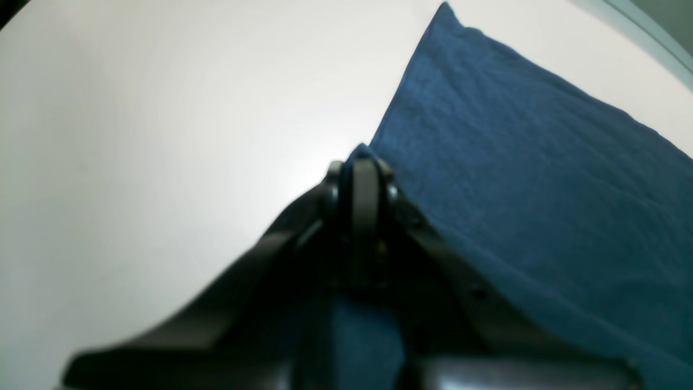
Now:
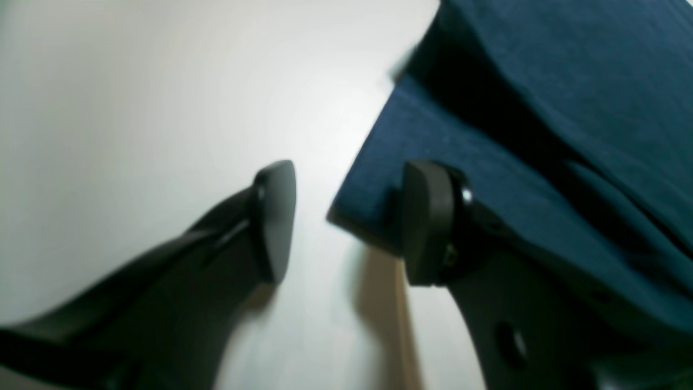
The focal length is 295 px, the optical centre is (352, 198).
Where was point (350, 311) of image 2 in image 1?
out of view
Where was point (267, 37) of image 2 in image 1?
[213, 184]
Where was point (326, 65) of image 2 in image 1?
[265, 207]
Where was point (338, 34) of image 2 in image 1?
[277, 178]
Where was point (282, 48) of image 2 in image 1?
[227, 194]
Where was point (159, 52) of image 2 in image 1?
[114, 204]
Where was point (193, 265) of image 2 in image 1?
on the gripper
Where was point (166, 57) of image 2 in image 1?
[120, 208]
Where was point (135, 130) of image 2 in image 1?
[84, 280]
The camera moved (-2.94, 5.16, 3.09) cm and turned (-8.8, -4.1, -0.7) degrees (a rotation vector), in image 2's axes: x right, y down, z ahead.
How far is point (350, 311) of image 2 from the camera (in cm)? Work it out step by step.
In image 1: out of view, so can't triangulate
Estimated depth ≈ 13.4 cm
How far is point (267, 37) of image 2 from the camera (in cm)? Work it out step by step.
In image 1: (213, 184)
Lens distortion: small
Corrected for the turn = (213, 184) rotated by (8.8, 4.1, 0.7) degrees = (236, 137)
Parallax in y = 137 - 37 = 100 px
Pixels from centre = 137 - 198 = -61 px
Depth = (focal length * move down - pixels from centre * move ahead) / parallax = (295 * 5.16 - (-61) * 3.09) / 100 = (1522.2 - (-188.49)) / 100 = 1710.69 / 100 = 17.1 cm
